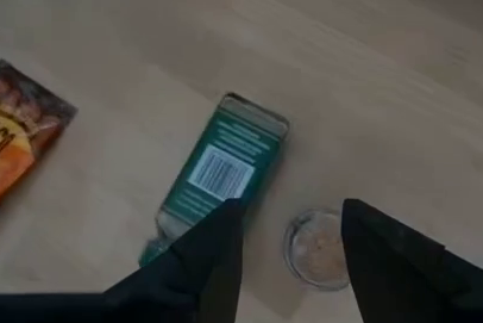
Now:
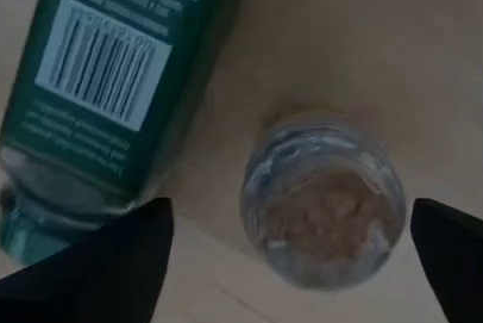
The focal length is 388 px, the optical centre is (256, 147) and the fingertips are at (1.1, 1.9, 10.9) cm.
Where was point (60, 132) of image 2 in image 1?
[194, 206]
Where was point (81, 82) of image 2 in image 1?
[210, 182]
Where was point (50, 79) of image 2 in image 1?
[195, 180]
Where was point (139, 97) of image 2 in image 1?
[237, 190]
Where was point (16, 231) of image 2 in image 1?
[155, 253]
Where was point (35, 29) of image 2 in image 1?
[192, 157]
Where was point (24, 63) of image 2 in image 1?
[183, 172]
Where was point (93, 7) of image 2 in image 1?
[221, 150]
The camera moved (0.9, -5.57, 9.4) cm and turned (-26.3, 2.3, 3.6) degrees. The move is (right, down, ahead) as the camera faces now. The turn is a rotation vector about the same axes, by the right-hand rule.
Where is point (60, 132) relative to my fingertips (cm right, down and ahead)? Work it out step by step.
In image 1: (194, 206)
Lens distortion: small
With the camera's turn undone = (194, 206) rotated by (26.3, -2.3, -3.6) degrees = (173, 28)
Parallax in x = 173 - 60 = 113 px
Pixels from centre = 173 - 256 = -83 px
Depth = (focal length * move right - pixels from centre * move ahead) / parallax = (388 * 0.9 - (-83) * 9.4) / 113 = (349.2 - (-780.2)) / 113 = 1129.4 / 113 = 10.0 cm
Right of the camera = (x - centre x) * depth / focal length = (60 - 256) * 10.0 / 388 = -5.1 cm
Down from the camera = (y - centre y) * depth / focal length = (132 - 147) * 10.0 / 388 = -0.4 cm
From the fingertips = (right, down, depth) - fingertips = (-5.1, -0.4, 10.0) - (1.1, 1.9, 10.9) = (-6.2, -2.3, -0.9) cm
Between the fingers? no
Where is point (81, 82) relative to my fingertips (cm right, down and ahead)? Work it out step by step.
In image 1: (210, 182)
Lens distortion: small
With the camera's turn undone = (210, 182) rotated by (26.3, -2.3, -3.6) degrees = (187, 0)
Parallax in x = 187 - 81 = 106 px
Pixels from centre = 187 - 256 = -69 px
Depth = (focal length * move right - pixels from centre * move ahead) / parallax = (388 * 0.9 - (-69) * 9.4) / 106 = (349.2 - (-648.6)) / 106 = 997.8 / 106 = 9.4 cm
Right of the camera = (x - centre x) * depth / focal length = (81 - 256) * 9.4 / 388 = -4.2 cm
Down from the camera = (y - centre y) * depth / focal length = (82 - 147) * 9.4 / 388 = -1.6 cm
From the fingertips = (right, down, depth) - fingertips = (-4.2, -1.6, 9.4) - (1.1, 1.9, 10.9) = (-5.3, -3.5, -1.5) cm
Between the fingers? no
